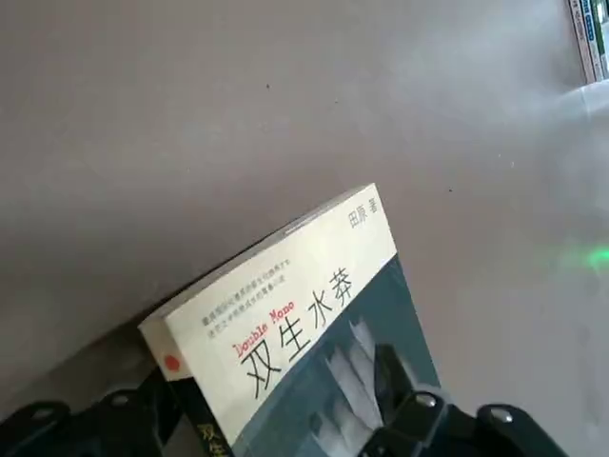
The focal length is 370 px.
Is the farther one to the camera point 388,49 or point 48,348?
point 388,49

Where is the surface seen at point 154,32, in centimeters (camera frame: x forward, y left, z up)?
(16.3, 6.8, 9.0)

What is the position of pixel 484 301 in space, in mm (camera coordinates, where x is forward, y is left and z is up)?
(362, -176, -66)

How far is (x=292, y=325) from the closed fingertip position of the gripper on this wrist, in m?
0.012

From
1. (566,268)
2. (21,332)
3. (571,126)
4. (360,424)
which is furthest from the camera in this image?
(571,126)

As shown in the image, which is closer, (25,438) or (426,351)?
(25,438)

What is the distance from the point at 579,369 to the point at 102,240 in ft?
2.270

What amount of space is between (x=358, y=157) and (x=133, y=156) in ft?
0.489

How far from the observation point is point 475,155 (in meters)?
0.389

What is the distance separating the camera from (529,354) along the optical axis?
0.429 meters

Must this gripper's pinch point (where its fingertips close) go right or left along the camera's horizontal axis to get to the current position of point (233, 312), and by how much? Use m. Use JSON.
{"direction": "left", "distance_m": 0.019}

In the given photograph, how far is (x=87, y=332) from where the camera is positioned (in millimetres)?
132

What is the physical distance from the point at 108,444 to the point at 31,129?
0.110 meters

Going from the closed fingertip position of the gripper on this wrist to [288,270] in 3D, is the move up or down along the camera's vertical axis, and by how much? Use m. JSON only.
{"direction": "up", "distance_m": 0.034}

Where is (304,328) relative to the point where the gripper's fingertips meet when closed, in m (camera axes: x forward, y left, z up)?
(0.009, -0.008, 0.008)

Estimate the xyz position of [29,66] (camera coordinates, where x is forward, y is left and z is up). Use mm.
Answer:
(130, 98, 59)

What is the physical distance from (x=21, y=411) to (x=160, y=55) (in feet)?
0.471

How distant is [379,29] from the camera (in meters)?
0.289

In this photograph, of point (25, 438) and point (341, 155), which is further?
point (341, 155)

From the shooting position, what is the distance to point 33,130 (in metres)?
0.128

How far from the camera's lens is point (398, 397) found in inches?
4.21

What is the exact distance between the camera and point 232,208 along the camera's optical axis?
181mm

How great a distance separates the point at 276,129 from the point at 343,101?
6.8 cm

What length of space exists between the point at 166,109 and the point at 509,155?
0.438 m

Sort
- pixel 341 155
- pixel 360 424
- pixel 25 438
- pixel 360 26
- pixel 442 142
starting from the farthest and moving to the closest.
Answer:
pixel 442 142 > pixel 360 26 > pixel 341 155 > pixel 360 424 > pixel 25 438

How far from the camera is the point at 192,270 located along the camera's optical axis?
6.42 inches

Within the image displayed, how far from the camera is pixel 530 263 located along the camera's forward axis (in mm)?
470
